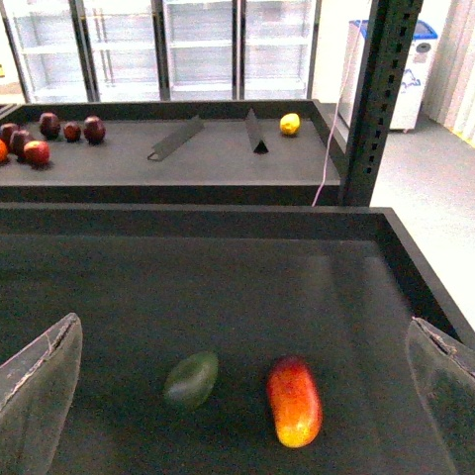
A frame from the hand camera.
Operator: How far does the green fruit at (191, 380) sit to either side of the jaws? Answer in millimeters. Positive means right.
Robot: -34
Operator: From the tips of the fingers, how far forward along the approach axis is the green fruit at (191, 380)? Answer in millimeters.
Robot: 271
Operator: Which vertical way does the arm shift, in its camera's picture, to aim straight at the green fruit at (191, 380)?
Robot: down
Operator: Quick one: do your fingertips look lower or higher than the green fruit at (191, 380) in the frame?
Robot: higher
